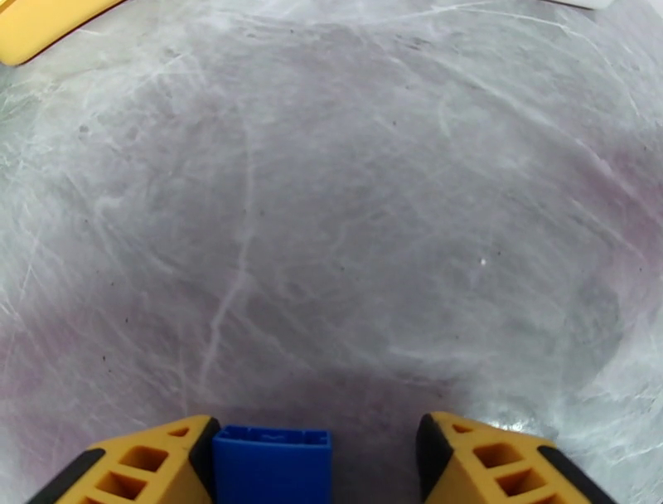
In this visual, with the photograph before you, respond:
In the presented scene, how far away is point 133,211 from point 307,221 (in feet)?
0.199

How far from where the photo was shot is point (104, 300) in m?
0.101

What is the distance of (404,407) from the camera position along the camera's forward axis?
0.094 meters

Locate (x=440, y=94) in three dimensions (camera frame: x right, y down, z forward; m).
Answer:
(0.044, -0.061, 0.113)

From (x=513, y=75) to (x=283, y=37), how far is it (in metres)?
0.098

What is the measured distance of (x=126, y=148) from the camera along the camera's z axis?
0.111 m

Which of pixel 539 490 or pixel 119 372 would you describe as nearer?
pixel 539 490

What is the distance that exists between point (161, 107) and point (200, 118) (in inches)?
0.79

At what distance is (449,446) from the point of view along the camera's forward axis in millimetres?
68

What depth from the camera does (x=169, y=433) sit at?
75mm

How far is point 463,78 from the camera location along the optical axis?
11.4cm

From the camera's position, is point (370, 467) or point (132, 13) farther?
point (132, 13)

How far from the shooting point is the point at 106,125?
11.3 cm

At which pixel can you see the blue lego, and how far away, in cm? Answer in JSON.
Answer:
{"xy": [273, 459], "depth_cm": 7.6}

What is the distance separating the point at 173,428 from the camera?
0.251ft

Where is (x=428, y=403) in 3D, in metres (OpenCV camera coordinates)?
(0.031, 0.043, 0.094)

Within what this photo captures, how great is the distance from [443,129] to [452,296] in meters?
0.057
